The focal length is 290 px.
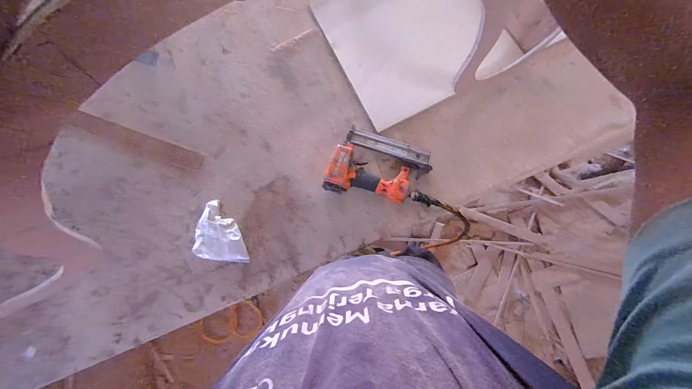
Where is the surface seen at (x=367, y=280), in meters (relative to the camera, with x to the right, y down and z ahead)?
(0.025, 0.102, 0.342)

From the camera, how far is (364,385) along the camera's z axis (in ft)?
0.622

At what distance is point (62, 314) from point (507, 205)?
165.0 centimetres

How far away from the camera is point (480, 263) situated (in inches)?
54.40

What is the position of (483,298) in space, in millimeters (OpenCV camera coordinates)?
(639, 481, 1348)

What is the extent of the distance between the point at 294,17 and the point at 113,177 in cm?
62.9

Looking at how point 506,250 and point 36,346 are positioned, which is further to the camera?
point 506,250

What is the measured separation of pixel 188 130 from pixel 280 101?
255 millimetres

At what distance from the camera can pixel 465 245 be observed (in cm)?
141.2

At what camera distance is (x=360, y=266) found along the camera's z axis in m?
0.401

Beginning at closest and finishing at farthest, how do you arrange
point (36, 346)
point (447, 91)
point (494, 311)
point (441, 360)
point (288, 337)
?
1. point (441, 360)
2. point (288, 337)
3. point (447, 91)
4. point (36, 346)
5. point (494, 311)

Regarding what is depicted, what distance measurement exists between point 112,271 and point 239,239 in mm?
317

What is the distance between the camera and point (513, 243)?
1359 mm

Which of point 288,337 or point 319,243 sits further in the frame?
point 319,243

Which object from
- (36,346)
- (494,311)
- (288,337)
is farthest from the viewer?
(494,311)

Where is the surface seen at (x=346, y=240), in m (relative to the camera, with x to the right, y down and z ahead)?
(0.002, 0.113, 0.708)

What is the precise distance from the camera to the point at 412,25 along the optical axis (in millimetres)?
715

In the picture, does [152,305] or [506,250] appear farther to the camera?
[506,250]

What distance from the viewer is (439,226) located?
1401mm

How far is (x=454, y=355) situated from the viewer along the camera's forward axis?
203 millimetres

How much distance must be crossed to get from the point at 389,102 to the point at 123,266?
77.0cm

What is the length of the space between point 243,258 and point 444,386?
2.043ft

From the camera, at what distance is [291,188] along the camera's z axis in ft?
2.393
